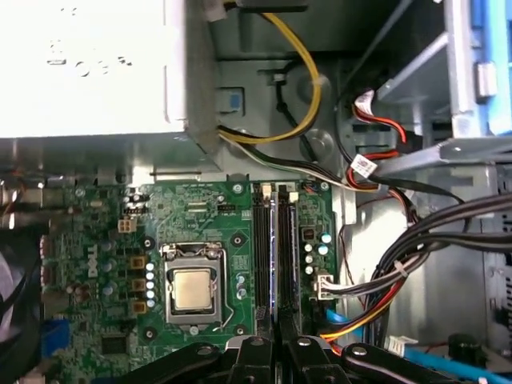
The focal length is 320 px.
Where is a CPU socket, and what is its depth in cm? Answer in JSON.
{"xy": [193, 264], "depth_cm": 25.8}
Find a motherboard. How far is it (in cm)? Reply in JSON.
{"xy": [162, 267], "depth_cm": 26.1}
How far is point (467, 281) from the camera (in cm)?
28.5
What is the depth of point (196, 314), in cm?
25.7
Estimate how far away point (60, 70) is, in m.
0.12
